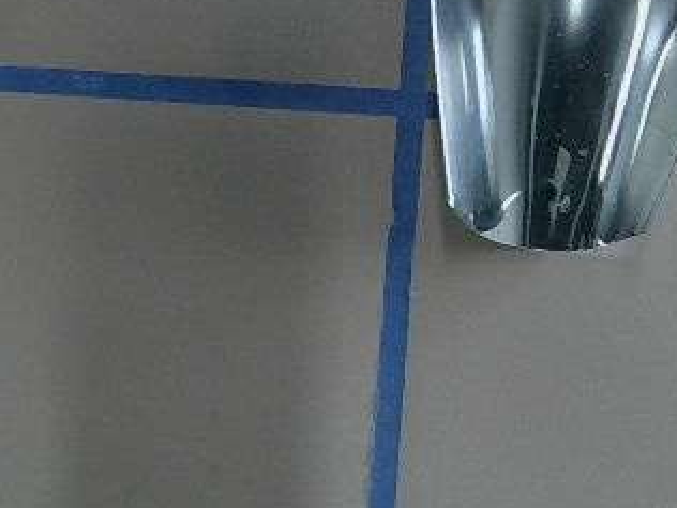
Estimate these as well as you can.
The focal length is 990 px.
> How far away from the viewer does pixel (463,254) sit, in meters? Answer in JSON.
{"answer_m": 0.361}
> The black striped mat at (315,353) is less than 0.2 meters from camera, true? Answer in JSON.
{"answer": null}
> Depth of pixel (328,303) from the viewer, in meters? Answer in JSON.
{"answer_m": 0.365}
> From where the camera is, is the steel scoop at (583,67) the more distant one compared to pixel (39,455)? Answer in JSON.
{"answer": false}
